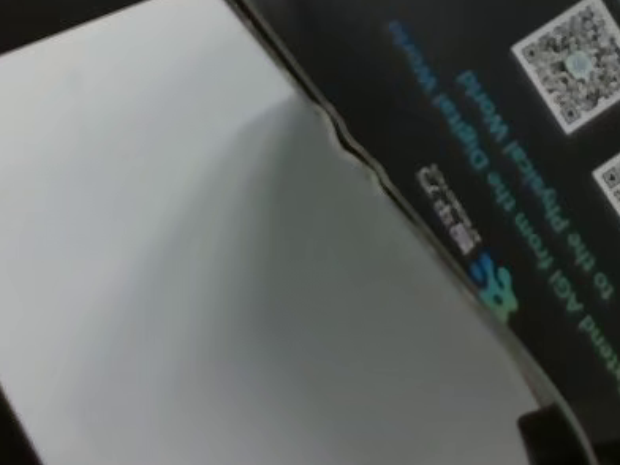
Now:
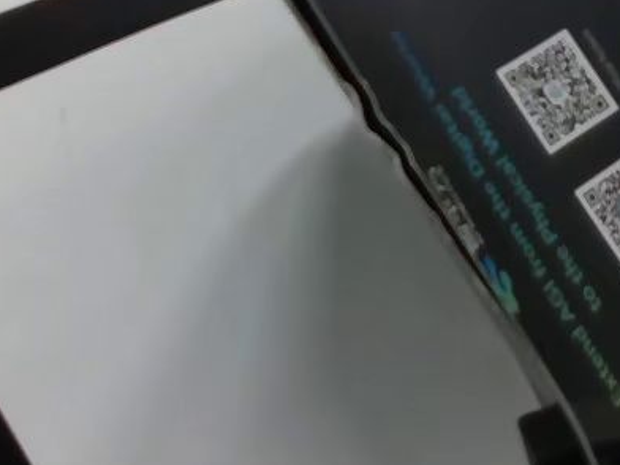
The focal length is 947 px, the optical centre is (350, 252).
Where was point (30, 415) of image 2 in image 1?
[36, 391]
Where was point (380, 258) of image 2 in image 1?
[396, 237]
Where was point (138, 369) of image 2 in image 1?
[148, 346]
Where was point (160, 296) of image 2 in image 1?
[171, 271]
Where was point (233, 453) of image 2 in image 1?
[245, 435]
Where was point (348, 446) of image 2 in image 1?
[364, 430]
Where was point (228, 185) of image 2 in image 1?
[241, 159]
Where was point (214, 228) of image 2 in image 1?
[226, 202]
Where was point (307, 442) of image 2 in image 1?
[322, 425]
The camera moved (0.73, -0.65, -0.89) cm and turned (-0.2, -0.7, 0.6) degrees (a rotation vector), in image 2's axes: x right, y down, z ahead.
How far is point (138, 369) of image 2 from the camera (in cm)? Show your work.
In image 1: (148, 346)
Lens distortion: small
Corrected for the turn = (148, 346) rotated by (0.2, 0.7, -0.6) degrees = (161, 344)
Shift in y = 344 - 369 = -25 px
Pixels from centre = 344 - 252 = 92 px
Depth = (focal length * move down - pixels from centre * move ahead) / shift = (947 * (-0.65) - 92 * (-0.89)) / (-25) = (-615.55 - (-81.88)) / (-25) = -533.67 / (-25) = 21.3 cm
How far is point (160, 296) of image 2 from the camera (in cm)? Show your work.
In image 1: (171, 271)
Lens distortion: small
Corrected for the turn = (171, 271) rotated by (0.2, 0.7, -0.6) degrees = (183, 269)
Shift in y = 269 - 296 = -27 px
Pixels from centre = 269 - 252 = 17 px
Depth = (focal length * move down - pixels from centre * move ahead) / shift = (947 * (-0.65) - 17 * (-0.89)) / (-27) = (-615.55 - (-15.13)) / (-27) = -600.42 / (-27) = 22.2 cm
